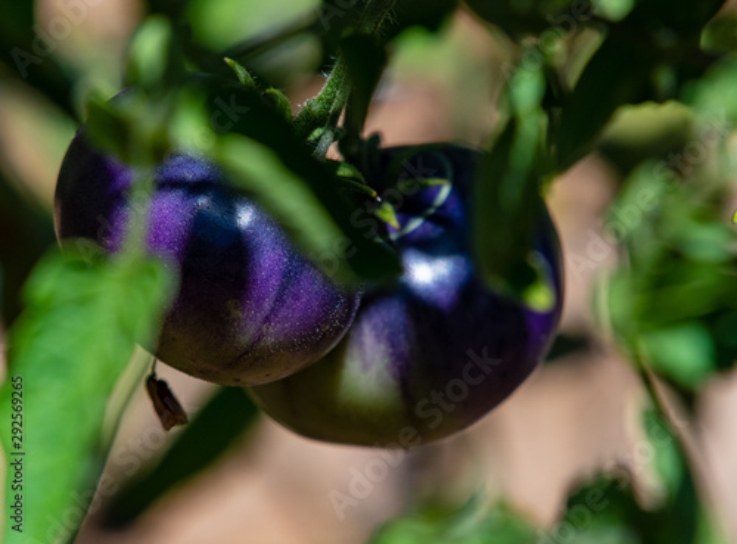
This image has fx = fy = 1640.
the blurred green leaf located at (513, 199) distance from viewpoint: 32.1 centimetres
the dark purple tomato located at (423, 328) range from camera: 34.5 centimetres
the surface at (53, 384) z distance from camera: 26.4 centimetres
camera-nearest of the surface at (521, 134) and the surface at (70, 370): the surface at (70, 370)
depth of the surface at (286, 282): 30.6 centimetres
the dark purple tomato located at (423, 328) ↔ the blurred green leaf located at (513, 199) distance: 3.9 centimetres
